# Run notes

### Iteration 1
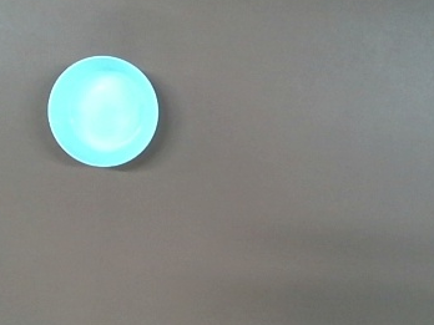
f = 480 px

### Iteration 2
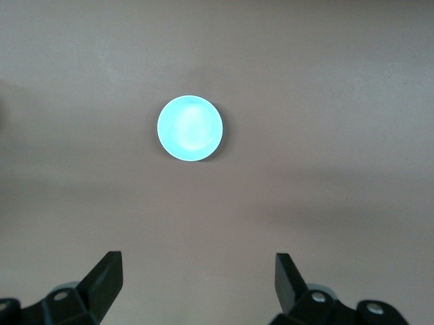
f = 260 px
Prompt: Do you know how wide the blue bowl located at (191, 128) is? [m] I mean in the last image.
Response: I'd estimate 0.124 m.

